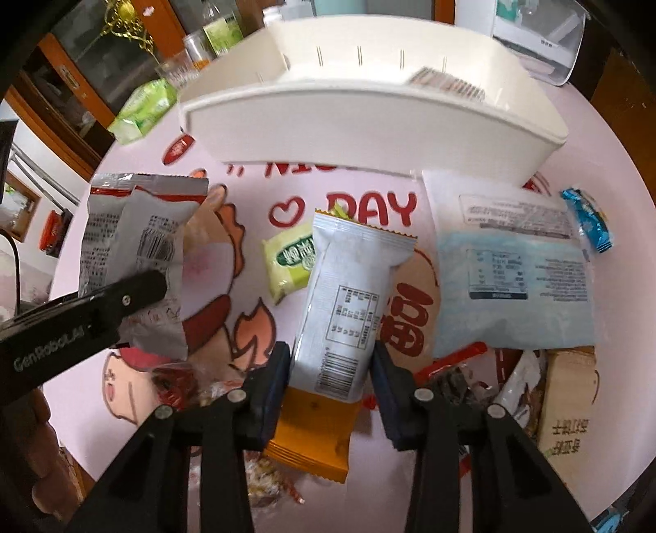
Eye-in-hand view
Depth of the spot at pixel x=505, y=139 from the viewer?

The camera depth at the spot at pixel x=505, y=139 is 10.5 cm.

Could you estimate how far the spot at pixel x=314, y=408 is from the camera?

The spot at pixel x=314, y=408 appears at a camera distance of 9.9 cm.

Is the spot at pixel x=190, y=122 or is the spot at pixel x=309, y=370 the farther one from the camera?

In terms of distance to the camera, between the spot at pixel x=190, y=122 and the spot at pixel x=309, y=370 the larger belongs to the spot at pixel x=190, y=122.

Tell me the distance between the spot at pixel x=309, y=370 and the spot at pixel x=417, y=82.

In the real scene, the spot at pixel x=309, y=370 and the spot at pixel x=417, y=82 are separated by 25.3 cm, point to point.

